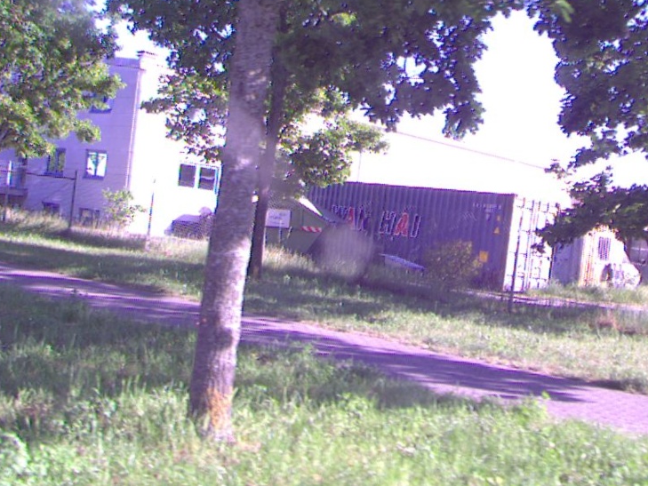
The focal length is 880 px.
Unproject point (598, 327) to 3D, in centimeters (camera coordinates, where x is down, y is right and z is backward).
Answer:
(141, 476, -1469)

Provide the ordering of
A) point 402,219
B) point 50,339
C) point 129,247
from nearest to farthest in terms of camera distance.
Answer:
point 50,339
point 129,247
point 402,219

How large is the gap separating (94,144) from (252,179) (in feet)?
117

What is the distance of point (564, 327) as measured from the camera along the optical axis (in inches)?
541

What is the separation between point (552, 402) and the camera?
6914mm

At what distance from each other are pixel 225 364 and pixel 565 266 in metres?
25.1

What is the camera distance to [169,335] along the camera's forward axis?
27.9 feet

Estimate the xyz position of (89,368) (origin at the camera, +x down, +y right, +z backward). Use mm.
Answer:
(962, -1819, -7257)

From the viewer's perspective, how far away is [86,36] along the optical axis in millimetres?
22904

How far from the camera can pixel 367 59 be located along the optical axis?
808 cm

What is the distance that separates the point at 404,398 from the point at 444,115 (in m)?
2.24

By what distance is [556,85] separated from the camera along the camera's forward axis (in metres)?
15.3

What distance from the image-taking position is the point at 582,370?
925 cm

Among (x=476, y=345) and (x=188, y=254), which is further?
(x=188, y=254)

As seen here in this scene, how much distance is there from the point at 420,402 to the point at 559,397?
71.6 inches

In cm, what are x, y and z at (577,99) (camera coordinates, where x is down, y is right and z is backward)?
(-244, 447, -1505)

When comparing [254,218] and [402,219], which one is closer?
[254,218]

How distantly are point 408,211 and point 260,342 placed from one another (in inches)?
833

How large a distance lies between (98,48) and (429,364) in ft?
55.3

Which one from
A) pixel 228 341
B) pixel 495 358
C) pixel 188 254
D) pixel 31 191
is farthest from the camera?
pixel 31 191

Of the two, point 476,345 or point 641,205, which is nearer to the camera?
point 476,345

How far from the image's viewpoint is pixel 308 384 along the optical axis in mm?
6992

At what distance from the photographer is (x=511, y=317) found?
14.9 metres
